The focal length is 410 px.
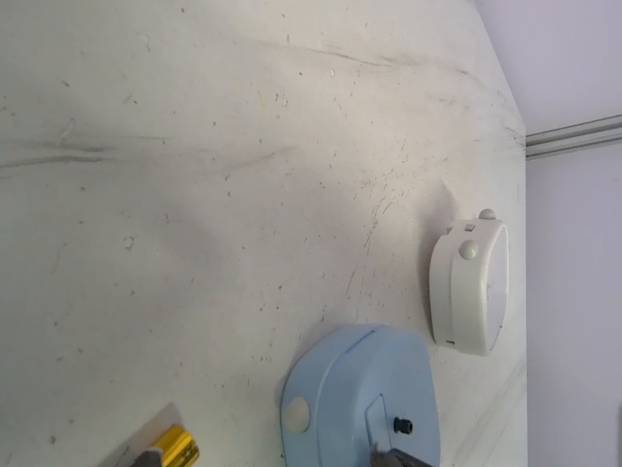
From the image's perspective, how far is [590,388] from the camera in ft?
2.079

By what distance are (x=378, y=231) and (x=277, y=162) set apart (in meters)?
0.105

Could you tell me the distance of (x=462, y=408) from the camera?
38.6 cm

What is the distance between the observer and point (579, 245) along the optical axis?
0.699 m

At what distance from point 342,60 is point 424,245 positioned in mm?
156

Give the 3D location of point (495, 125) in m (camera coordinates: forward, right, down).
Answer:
(0.569, 0.237, -0.131)

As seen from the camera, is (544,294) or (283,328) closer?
(283,328)

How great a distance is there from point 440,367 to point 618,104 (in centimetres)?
57.3

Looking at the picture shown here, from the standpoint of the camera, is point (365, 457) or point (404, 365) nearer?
point (365, 457)

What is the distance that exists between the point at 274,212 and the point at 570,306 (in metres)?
0.648

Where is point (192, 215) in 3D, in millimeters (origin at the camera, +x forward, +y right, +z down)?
(156, -47, -6)

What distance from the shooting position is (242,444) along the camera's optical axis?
16.8 cm

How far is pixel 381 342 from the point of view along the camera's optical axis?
199 millimetres

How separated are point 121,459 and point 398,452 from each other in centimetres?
11.6

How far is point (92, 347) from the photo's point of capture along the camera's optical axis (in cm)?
12.1

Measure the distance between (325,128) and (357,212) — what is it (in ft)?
0.174

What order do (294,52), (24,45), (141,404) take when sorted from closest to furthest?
(24,45), (141,404), (294,52)

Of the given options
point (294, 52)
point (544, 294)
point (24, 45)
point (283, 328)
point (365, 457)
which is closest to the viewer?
point (24, 45)

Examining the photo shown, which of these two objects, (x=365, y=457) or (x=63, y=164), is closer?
(x=63, y=164)

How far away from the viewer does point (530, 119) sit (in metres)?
0.741

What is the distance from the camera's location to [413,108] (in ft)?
1.147

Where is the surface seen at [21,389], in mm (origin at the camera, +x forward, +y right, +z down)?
(104, -80, 40)

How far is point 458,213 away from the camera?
0.420m
